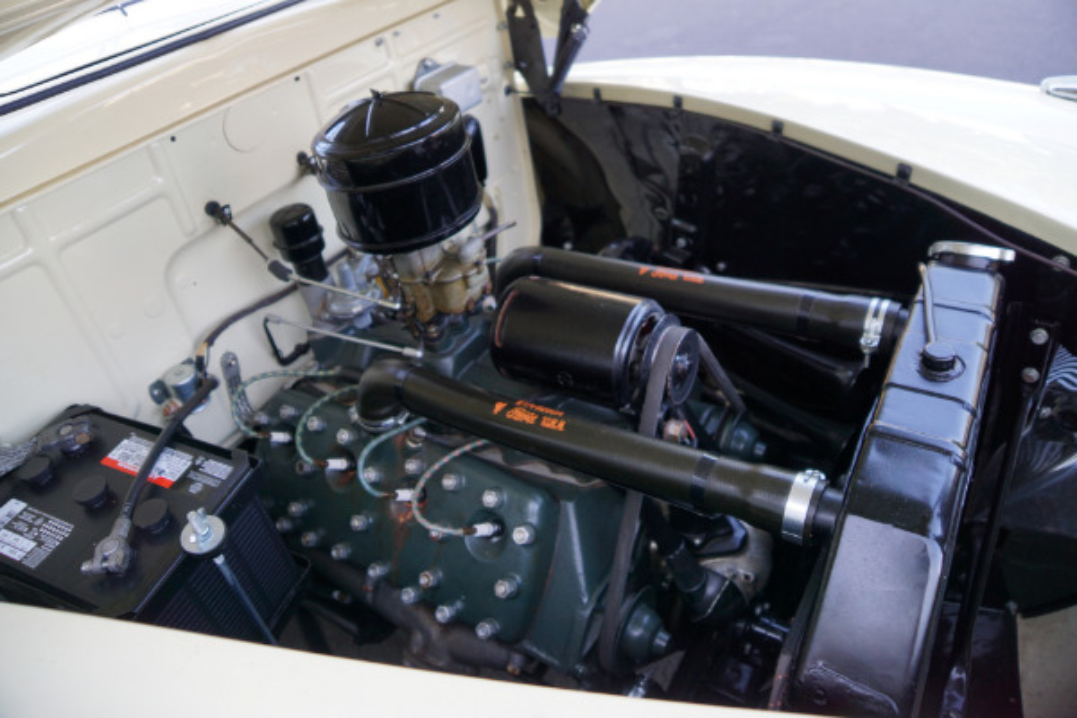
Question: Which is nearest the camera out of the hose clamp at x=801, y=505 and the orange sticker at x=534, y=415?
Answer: the hose clamp

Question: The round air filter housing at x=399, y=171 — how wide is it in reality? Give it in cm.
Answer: 15.9 cm

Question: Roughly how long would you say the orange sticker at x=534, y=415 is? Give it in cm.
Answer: 7.1 cm

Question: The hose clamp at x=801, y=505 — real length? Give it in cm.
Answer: 6.3 cm

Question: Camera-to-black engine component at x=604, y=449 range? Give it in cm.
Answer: 96.6 cm

